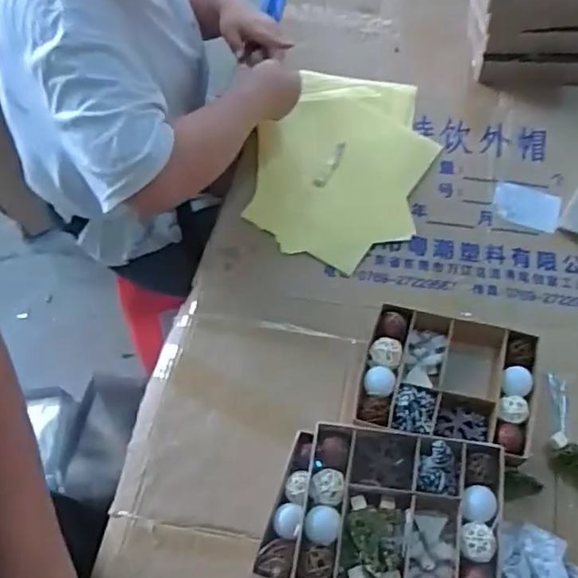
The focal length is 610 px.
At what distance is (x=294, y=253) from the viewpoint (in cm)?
87.7

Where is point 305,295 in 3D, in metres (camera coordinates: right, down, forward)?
(0.029, 0.013, 0.840)

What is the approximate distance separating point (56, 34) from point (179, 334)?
36.4 cm

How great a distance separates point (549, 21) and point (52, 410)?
98.2cm

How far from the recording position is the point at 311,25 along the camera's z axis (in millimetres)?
1118

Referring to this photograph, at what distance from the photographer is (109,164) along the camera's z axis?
0.73 m

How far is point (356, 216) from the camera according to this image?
35.16 inches

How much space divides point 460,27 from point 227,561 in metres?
0.93

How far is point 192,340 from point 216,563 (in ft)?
0.93

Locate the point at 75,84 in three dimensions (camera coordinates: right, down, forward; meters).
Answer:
(-0.224, -0.217, 0.714)

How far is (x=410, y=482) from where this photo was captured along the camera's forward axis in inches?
24.51

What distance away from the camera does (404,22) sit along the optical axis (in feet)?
3.61

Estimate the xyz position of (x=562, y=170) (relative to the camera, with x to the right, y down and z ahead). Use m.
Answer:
(0.427, -0.180, 0.907)

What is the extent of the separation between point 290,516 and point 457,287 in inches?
15.33

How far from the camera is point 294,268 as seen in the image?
86.4 cm

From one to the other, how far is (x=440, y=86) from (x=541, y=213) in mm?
291

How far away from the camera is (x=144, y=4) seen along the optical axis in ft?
2.73

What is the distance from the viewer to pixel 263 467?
2.282 ft
